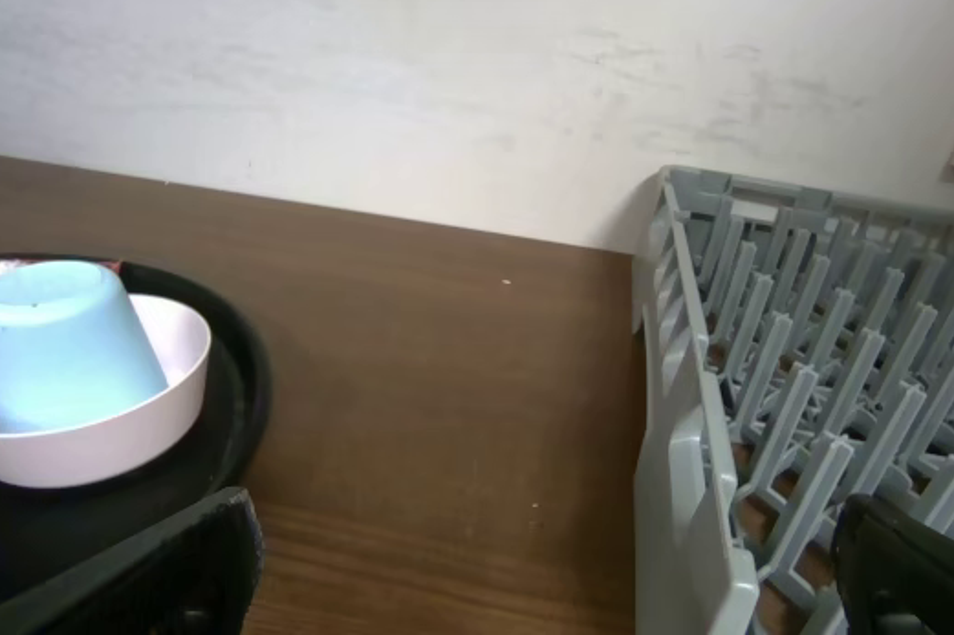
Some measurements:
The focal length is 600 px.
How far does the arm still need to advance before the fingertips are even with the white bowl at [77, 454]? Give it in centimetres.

13.7cm

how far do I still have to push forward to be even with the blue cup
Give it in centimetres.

15.0cm

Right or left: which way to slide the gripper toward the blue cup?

left

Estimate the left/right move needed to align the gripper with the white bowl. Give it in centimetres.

left by 20.6cm

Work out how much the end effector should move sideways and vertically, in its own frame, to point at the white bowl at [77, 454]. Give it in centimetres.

left by 20.6cm, down by 9.9cm

